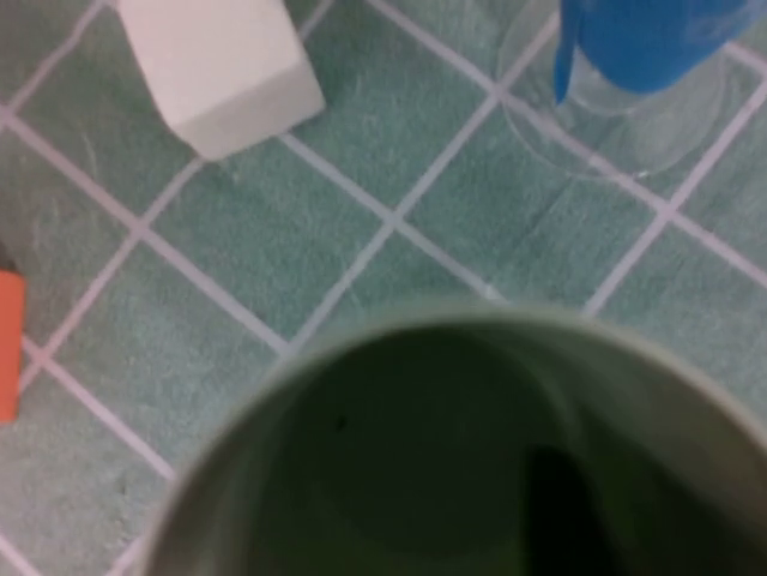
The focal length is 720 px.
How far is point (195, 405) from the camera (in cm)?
19.4
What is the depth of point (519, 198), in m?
0.19
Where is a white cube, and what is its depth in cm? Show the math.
Pixel: (222, 66)
Endpoints: (149, 88), (294, 27)
Span in the image = √((294 - 149)² + (88 - 27)²) = 157 px
Physical span ≈ 3.8 cm
Distance = focal length × physical span / span in the image = 720 × 3.8 / 157 = 17.4 cm
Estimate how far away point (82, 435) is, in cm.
19.6
